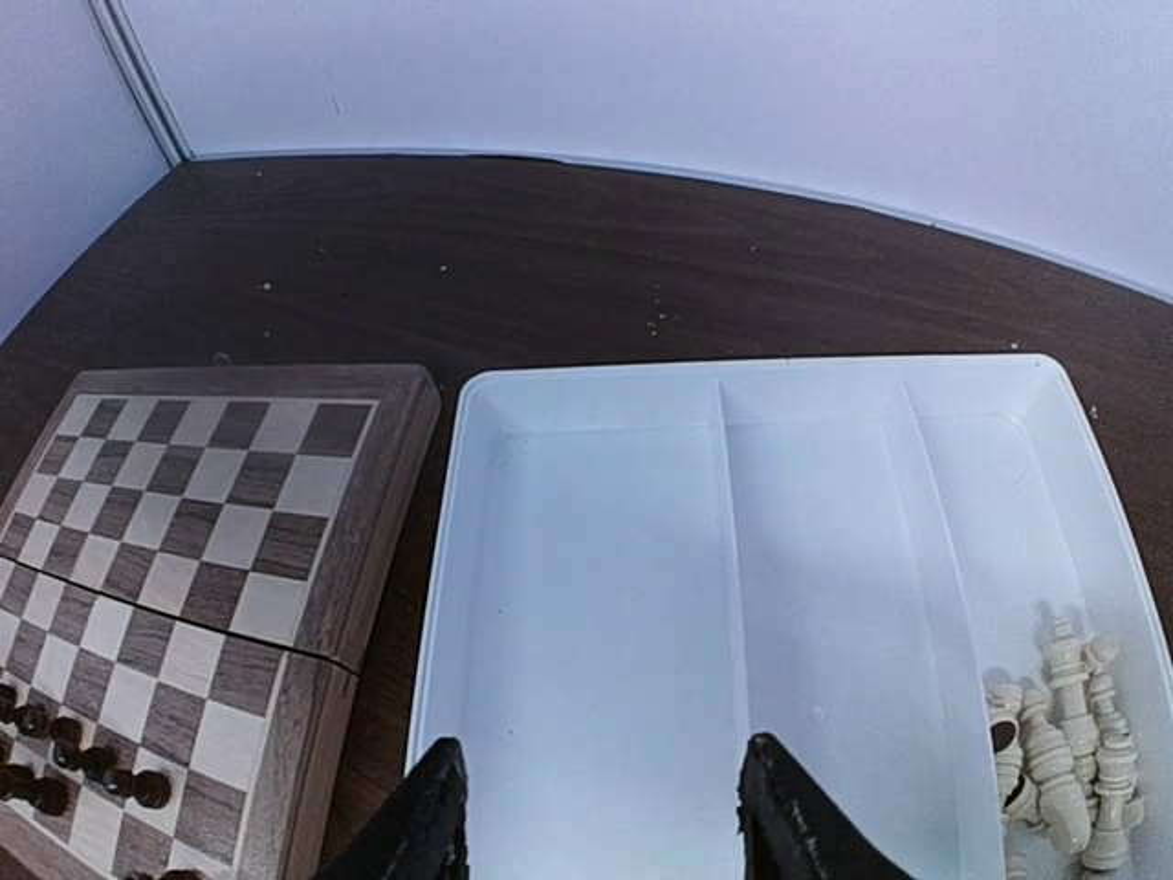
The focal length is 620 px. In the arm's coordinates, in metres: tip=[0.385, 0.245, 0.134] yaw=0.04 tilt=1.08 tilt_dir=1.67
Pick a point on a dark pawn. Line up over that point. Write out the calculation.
Dark pawn: at (149, 787)
Going straight down, the gripper lands at: (646, 808)
Error right in the image ≈ -0.184 m
Error up in the image ≈ -0.015 m (measured parallel to the ground, though from here the point appears above the landing spot)
Image right, in the arm's axes = (cos(yaw), sin(yaw)) = (cos(0.04), sin(0.04)) = (0.999, 0.040)
Image up, in the arm's axes = (-sin(yaw), cos(yaw)) = (-0.040, 0.999)
Move = error right * image right + error up * image up = -0.184 * (0.999, 0.040) + (-0.015) * (-0.040, 0.999) = (-0.183, -0.022) m
Target = tip + move = (0.385, 0.245) + (-0.183, -0.022) = (0.202, 0.223) m
Distance to move = sqrt((-0.183)^2 + (-0.022)^2) = 0.184 m
Lined up before moving (within 0.02 m)? 0.184 >= 0.02, so no
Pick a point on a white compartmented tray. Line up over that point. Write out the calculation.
White compartmented tray: at (693, 558)
Going straight down, the gripper lands at: (646, 808)
Error right in the image ≈ 0.023 m
Error up in the image ≈ 0.095 m
Image right, in the arm's axes = (cos(yaw), sin(yaw)) = (cos(0.04), sin(0.04)) = (0.999, 0.040)
Image up, in the arm's axes = (-sin(yaw), cos(yaw)) = (-0.040, 0.999)
Move = error right * image right + error up * image up = 0.023 * (0.999, 0.040) + 0.095 * (-0.040, 0.999) = (0.019, 0.096) m
Target = tip + move = (0.385, 0.245) + (0.019, 0.096) = (0.404, 0.341) m
Distance to move = sqrt(0.019^2 + 0.096^2) = 0.098 m
Lined up before moving (within 0.02 m)? 0.098 >= 0.02, so no
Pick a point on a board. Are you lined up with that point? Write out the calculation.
Board: at (202, 521)
Going straight down, the gripper lands at: (646, 808)
Error right in the image ≈ -0.195 m
Error up in the image ≈ 0.109 m
Image right, in the arm's axes = (cos(yaw), sin(yaw)) = (cos(0.04), sin(0.04)) = (0.999, 0.040)
Image up, in the arm's axes = (-sin(yaw), cos(yaw)) = (-0.040, 0.999)
Move = error right * image right + error up * image up = -0.195 * (0.999, 0.040) + 0.109 * (-0.040, 0.999) = (-0.199, 0.101) m
Target = tip + move = (0.385, 0.245) + (-0.199, 0.101) = (0.186, 0.346) m
Distance to move = sqrt((-0.199)^2 + 0.101^2) = 0.223 m
Lined up (within 0.02 m)? 0.223 >= 0.02, so no
